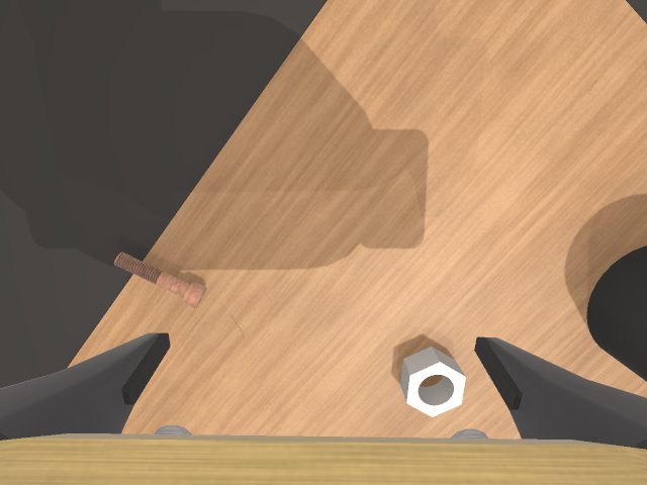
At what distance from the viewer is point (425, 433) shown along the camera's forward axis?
14.5cm

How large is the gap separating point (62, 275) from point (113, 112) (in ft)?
0.189

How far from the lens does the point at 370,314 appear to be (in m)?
0.131

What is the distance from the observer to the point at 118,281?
5.00 inches

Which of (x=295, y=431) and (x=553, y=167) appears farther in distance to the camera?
(x=295, y=431)

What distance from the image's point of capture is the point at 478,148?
0.117 meters

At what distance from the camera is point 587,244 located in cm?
12.6

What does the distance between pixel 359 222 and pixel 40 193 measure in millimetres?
102

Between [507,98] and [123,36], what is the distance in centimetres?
11.4

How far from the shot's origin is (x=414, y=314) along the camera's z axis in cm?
13.2

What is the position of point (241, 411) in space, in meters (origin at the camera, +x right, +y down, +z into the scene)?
(-0.031, 0.064, 0.141)

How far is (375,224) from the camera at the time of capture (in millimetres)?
123

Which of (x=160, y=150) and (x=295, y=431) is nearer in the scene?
(x=160, y=150)

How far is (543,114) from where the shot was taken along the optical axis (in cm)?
11.5

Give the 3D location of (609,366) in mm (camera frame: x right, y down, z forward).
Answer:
(106, 46, 139)

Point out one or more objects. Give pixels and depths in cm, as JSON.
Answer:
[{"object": "bolt", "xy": [163, 279], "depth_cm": 12.0}, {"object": "nut", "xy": [438, 392], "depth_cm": 13.5}]

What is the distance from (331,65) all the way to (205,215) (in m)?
0.060
